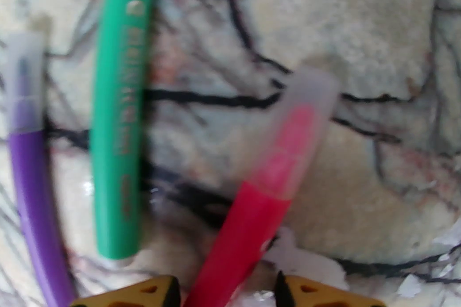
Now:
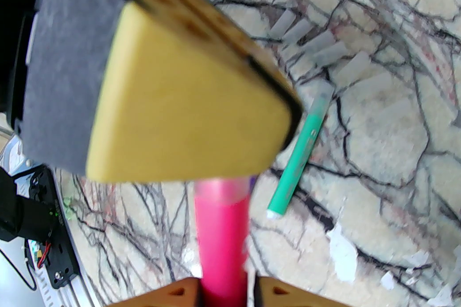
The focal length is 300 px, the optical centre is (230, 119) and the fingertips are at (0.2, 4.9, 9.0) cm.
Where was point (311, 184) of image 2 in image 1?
[178, 148]
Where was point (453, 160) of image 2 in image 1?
out of view
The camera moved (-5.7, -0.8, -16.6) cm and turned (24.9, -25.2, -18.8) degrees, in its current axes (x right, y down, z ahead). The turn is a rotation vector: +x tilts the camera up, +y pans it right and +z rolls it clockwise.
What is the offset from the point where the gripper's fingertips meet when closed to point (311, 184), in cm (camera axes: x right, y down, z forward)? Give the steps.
In image 1: (178, 148)
Lens distortion: small
Without the rotation = (178, 148) rotated by (-24.9, 25.2, 18.8) degrees = (282, 298)
Parallax in y = 298 − 184 = 114 px
Pixels from centre = 298 − 119 = 179 px
Depth = (focal length × move down − pixels from centre × move ahead) / parallax = (300 × (-0.8) − 179 × (-16.6)) / 114 = (-240 − (-2971.4)) / 114 = 2731.4 / 114 = 24.0 cm
Right of the camera ≈ 6.8 cm
Down from the camera ≈ 5.5 cm
From the fingertips = (right, down, depth) − fingertips = (6.8, 5.5, 24.0) − (0.2, 4.9, 9.0) = (6.6, 0.6, 15.0) cm
Between the fingers? no
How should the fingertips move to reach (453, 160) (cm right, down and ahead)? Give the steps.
In image 1: out of view, so can't triangulate
Estimated depth ≈ 19.5 cm
Right of the camera ≈ 19.0 cm
Down from the camera ≈ 3.5 cm
From the fingertips = (right, down, depth) − fingertips = (19.0, 3.5, 19.5) − (0.2, 4.9, 9.0) = (18.8, -1.4, 10.5) cm
Between the fingers? no
